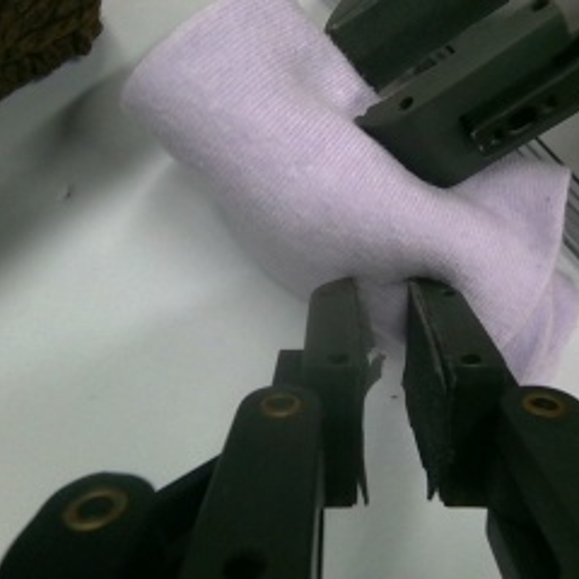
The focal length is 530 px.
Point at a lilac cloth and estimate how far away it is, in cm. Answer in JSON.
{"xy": [353, 182], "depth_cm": 9.1}
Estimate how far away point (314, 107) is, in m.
0.090
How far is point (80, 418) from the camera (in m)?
0.106
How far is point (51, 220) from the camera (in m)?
0.113
